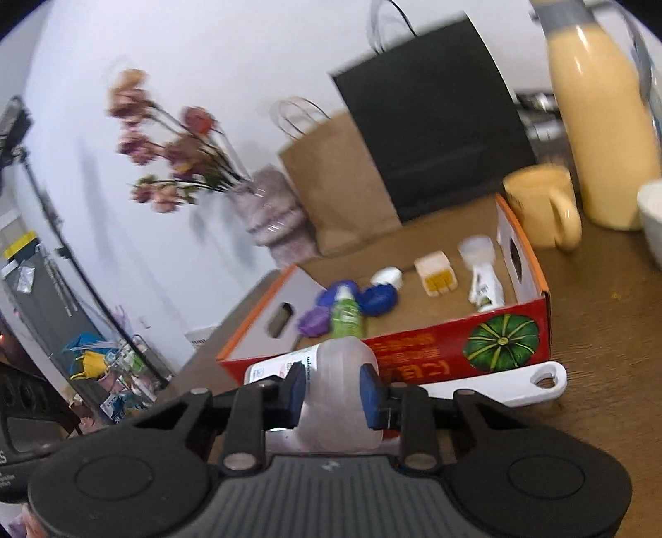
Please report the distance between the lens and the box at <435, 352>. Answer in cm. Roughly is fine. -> 22 cm.
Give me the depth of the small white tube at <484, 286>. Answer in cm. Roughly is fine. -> The depth is 28 cm.
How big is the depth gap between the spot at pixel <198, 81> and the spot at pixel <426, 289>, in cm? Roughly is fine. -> That's about 22 cm.
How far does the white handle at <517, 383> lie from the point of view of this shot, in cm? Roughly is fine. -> 18 cm from the camera.
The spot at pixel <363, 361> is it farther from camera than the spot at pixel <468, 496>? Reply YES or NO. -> YES
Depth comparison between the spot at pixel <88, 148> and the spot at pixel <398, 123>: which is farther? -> It would be the spot at pixel <88, 148>.
